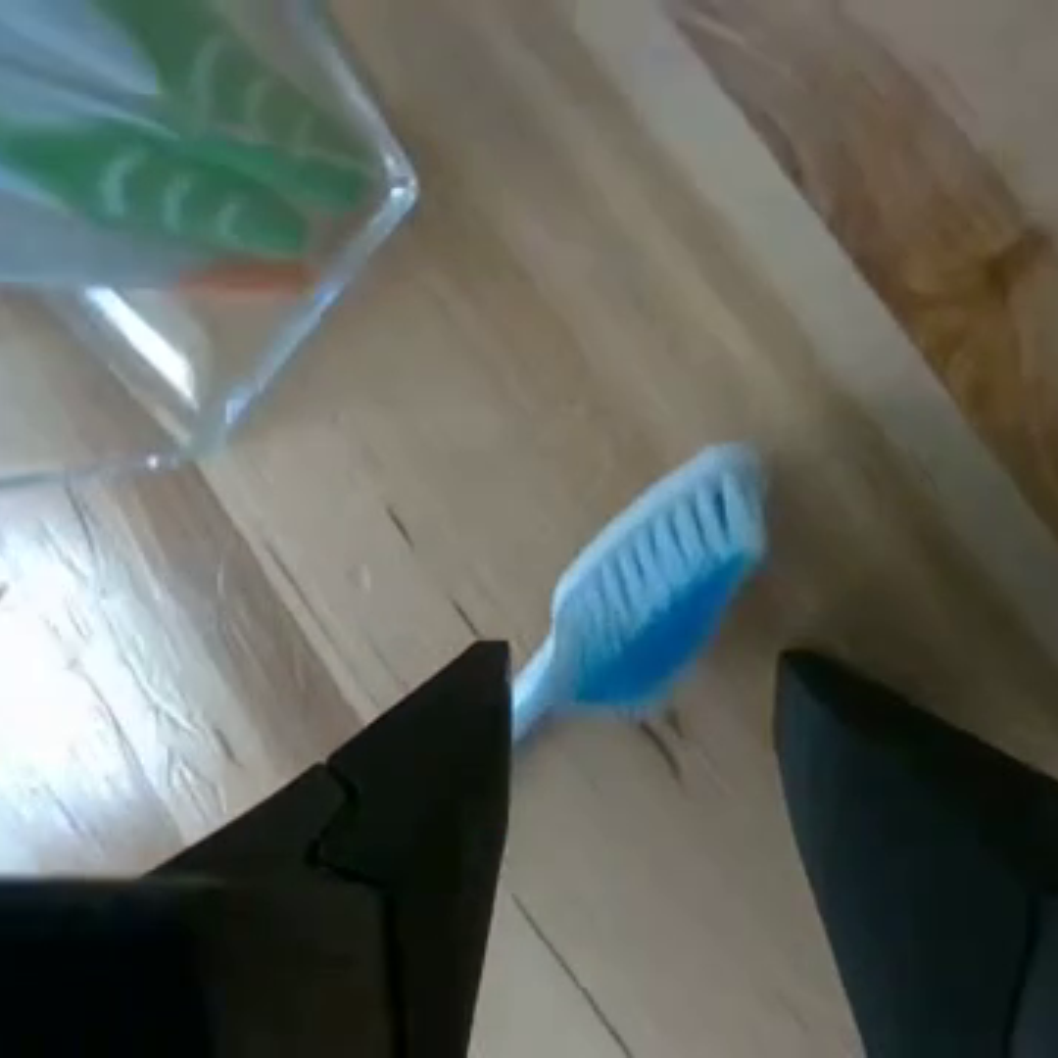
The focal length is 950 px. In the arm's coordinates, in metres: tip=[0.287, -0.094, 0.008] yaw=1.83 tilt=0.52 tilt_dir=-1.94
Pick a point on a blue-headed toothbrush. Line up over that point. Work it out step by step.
Blue-headed toothbrush: pixel (642, 589)
Where the gripper would land: (649, 702)
Error right in the picture ≈ 0.001 m
Error up in the picture ≈ 0.013 m
Picture right, in the arm's axes = (cos(yaw), sin(yaw)) = (cos(1.83), sin(1.83)) = (-0.256, 0.967)
Picture up, in the arm's axes = (-sin(yaw), cos(yaw)) = (-0.967, -0.256)
Move = error right × picture right + error up × picture up = 0.001 × (-0.256, 0.967) + 0.013 × (-0.967, -0.256) = (-0.013, -0.002) m
Goal = tip + move = (0.287, -0.094) + (-0.013, -0.002) = (0.274, -0.096) m
Distance to move = √((-0.013)² + (-0.002)²) = 0.013 m
Lined up before the move (within 0.02 m)? 0.013 < 0.02, so yes
